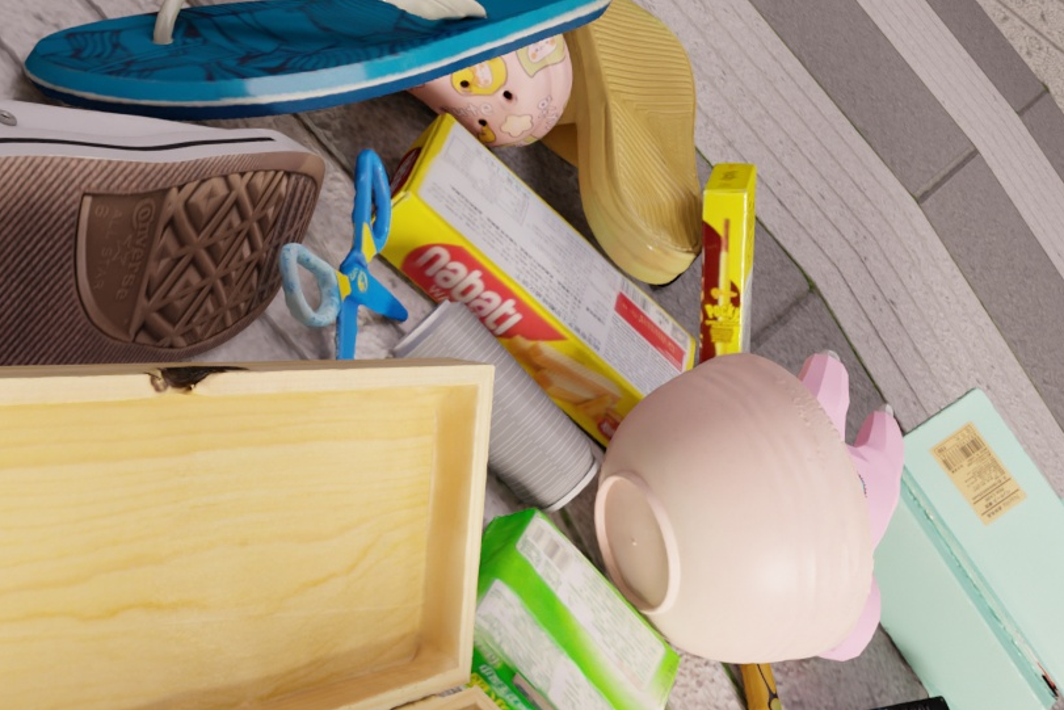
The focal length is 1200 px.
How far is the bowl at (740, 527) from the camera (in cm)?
56.2
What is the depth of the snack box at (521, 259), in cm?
65.0
